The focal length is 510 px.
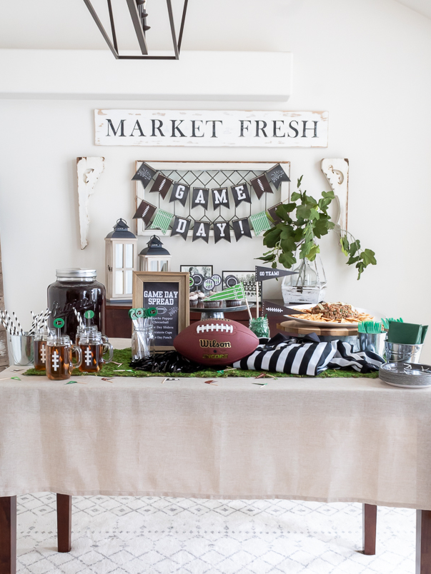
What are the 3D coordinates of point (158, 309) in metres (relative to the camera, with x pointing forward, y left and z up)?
(1.68, 0.19, -0.08)

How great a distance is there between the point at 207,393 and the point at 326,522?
4.49ft

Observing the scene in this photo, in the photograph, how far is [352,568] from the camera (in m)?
1.96

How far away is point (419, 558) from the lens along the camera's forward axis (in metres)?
1.33

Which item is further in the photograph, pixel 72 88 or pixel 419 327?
pixel 72 88

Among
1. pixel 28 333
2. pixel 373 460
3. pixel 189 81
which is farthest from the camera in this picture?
pixel 189 81

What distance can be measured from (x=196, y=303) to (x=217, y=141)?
1.18 metres

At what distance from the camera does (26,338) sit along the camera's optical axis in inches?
62.5

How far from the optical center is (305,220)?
3182mm

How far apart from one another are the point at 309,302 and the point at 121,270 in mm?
1248

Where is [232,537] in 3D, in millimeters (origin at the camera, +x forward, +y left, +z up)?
(2199, -75, -1095)

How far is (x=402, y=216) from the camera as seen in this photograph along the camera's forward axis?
3597 millimetres

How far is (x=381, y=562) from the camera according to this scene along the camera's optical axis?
2014 millimetres

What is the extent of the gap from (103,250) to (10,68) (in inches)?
53.7

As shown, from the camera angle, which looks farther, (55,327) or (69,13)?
(69,13)

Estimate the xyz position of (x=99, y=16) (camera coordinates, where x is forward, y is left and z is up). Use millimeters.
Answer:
(3646, 829, 1941)

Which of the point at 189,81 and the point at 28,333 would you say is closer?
the point at 28,333

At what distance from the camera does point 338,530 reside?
227cm

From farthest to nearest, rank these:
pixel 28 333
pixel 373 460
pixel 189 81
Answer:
pixel 189 81
pixel 28 333
pixel 373 460

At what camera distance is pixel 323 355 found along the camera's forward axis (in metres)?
1.54

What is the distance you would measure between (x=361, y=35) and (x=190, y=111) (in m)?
1.29

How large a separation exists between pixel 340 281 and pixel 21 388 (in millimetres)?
2673

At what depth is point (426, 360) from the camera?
12.1 ft
